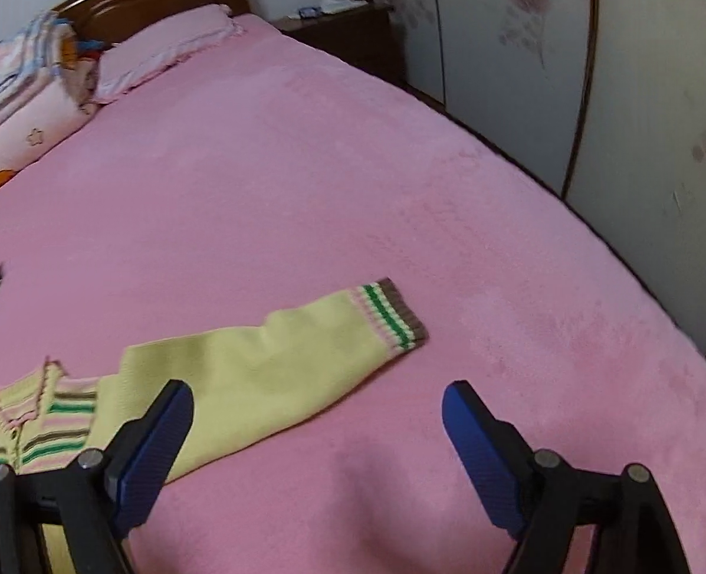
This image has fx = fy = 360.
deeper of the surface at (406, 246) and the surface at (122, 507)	the surface at (406, 246)
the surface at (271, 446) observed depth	21.5 centimeters
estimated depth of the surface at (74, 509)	4.8 centimeters
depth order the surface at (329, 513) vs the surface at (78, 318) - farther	the surface at (78, 318)
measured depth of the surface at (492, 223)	30.6 centimeters
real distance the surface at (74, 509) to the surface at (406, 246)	28.9 centimeters
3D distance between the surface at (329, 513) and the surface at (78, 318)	35.5 centimeters
